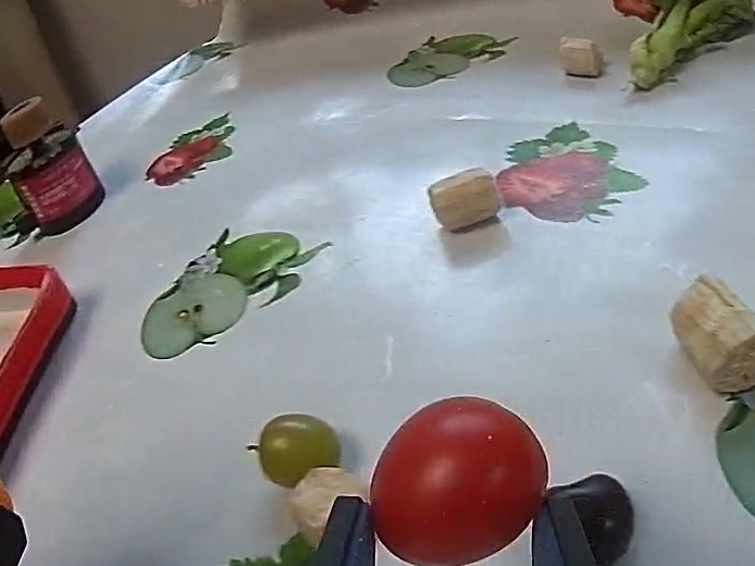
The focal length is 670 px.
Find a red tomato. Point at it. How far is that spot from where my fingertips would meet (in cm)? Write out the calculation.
Where the fingertips would meet: pixel (453, 529), depth ≈ 12.9 cm
Red tomato: pixel (458, 481), depth ≈ 11.0 cm
Forward = object depth − fingertip depth = 11.0 − 12.9 = -1.9 cm
Right of the fingertips ≈ 0.1 cm
Down from the fingertips ≈ -1.4 cm
Distance = √(forward² + right² + down²) = √((-1.9)² + 0.1² + (-1.4)²) = 2.4 cm
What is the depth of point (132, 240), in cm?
37.1
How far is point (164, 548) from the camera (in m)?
0.216
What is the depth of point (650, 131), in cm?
34.0
